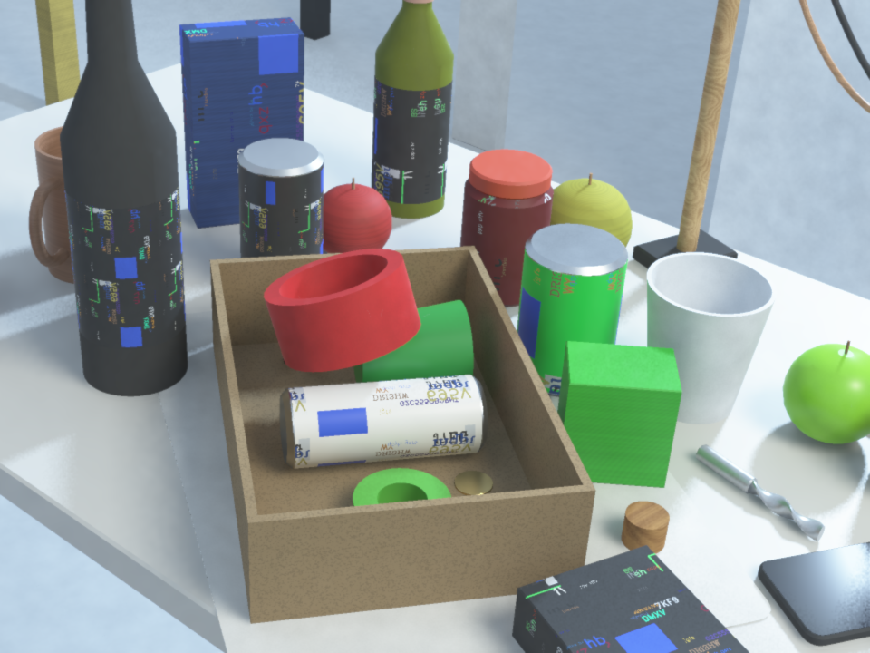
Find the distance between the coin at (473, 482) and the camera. Somewhere near 88.1 cm.
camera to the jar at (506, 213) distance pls Close to 103.6 cm.
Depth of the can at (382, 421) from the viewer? Looks like 86.6 cm.
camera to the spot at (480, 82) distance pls Roughly 329.9 cm.
